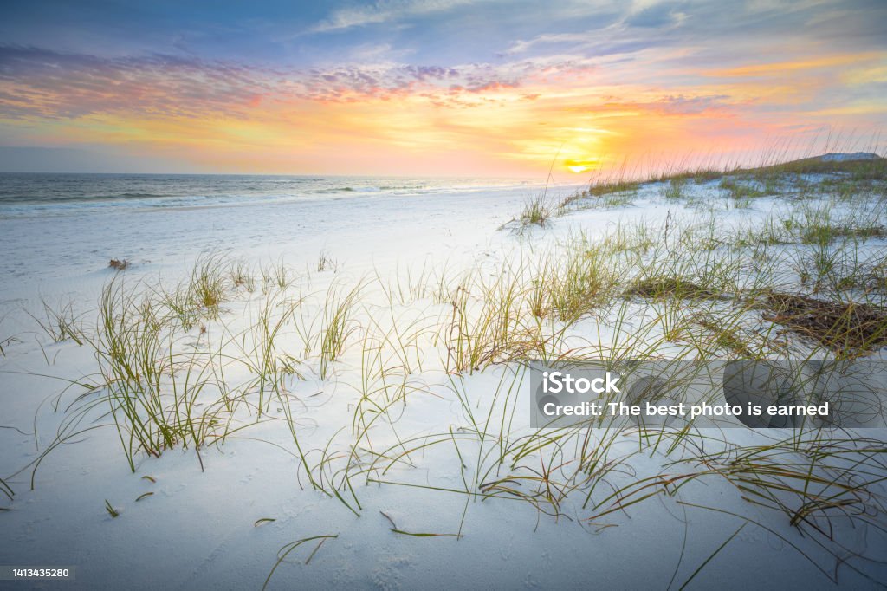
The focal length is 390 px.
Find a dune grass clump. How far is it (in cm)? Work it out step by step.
Pixel: (337, 326)
Endpoints: (323, 378), (359, 283)
Size in pixels = √((359 - 323)² + (378 - 283)²) = 102 px
Physical size ≈ 48.0 cm
Depth = focal length · physical size / size in pixels = 390 · 48.0 / 102 = 183.5 cm
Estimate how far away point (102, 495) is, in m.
1.073
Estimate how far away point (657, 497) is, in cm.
103.7
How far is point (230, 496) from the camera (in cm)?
106.0
